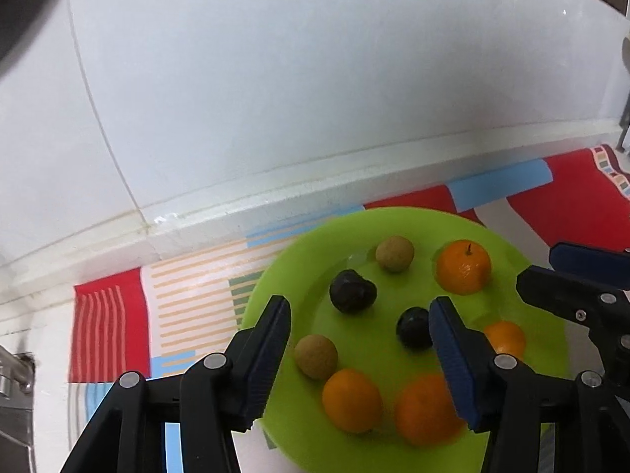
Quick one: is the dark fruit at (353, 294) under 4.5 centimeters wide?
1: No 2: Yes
2
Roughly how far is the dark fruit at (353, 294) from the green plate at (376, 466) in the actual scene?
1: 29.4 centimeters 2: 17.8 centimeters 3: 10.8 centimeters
3
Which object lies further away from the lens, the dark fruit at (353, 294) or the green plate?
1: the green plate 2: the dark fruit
2
